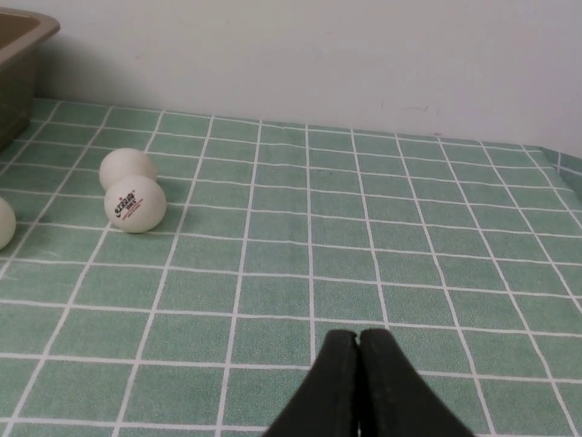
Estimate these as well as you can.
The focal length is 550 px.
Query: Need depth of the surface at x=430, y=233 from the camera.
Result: Roughly 17 in
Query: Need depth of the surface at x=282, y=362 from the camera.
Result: Roughly 12 in
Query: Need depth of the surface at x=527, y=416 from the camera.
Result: Roughly 11 in
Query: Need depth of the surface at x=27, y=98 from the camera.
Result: Roughly 19 in
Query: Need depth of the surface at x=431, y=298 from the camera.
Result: Roughly 14 in
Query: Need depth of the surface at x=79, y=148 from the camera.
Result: Roughly 19 in
